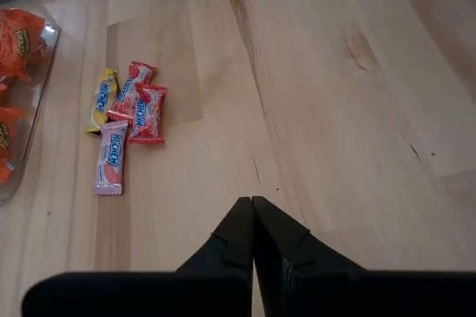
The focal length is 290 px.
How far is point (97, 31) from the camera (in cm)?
30.9
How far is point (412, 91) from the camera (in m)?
0.197
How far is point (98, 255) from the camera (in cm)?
20.1
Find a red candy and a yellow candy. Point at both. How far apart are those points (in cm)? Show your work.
Red candy: at (152, 92), depth ≈ 24.3 cm
Yellow candy: at (107, 92), depth ≈ 24.5 cm
Difference across the image ≈ 3.9 cm
Depth difference = 24.5 - 24.3 = 0.2 cm
Total distance = sqrt(difference across the image^2 + depth difference^2) = sqrt(3.9^2 + 0.2^2) = 3.9 cm
